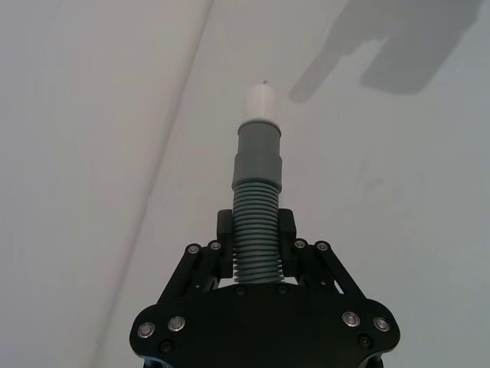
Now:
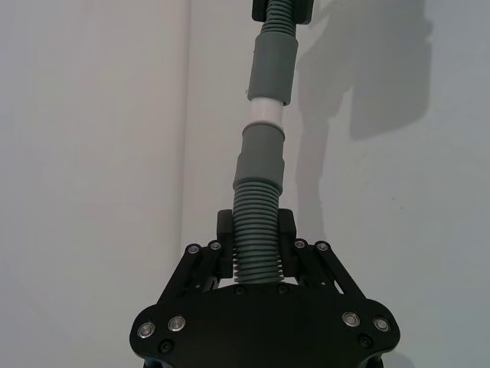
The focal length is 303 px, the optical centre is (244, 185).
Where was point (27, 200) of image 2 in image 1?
out of view
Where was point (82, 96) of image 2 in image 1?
[93, 13]
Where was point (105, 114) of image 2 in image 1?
[110, 43]
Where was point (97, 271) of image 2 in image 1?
[47, 207]
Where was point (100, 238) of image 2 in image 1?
[62, 173]
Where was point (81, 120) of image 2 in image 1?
[83, 39]
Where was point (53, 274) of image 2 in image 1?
out of view
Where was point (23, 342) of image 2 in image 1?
out of view
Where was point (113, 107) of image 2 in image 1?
[122, 40]
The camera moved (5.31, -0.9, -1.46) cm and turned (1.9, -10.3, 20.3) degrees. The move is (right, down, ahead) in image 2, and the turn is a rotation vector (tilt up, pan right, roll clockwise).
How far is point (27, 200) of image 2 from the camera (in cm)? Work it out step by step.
Match in image 1: out of view, so can't triangulate
Estimated depth ≈ 36.4 cm
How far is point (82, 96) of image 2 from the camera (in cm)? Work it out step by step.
Match in image 1: (93, 13)
Lens distortion: small
Without the rotation = (93, 13) rotated by (-1.9, 10.3, -20.3) degrees = (114, 87)
Shift in x = 114 - 82 = 32 px
Pixels from centre = 114 - 244 = -130 px
Depth = (focal length · move right - pixels from centre · move ahead) / shift = (303 · 5.31 - (-130) · (-1.46)) / 32 = (1608.93 - 189.8) / 32 = 1419.13 / 32 = 44.3 cm
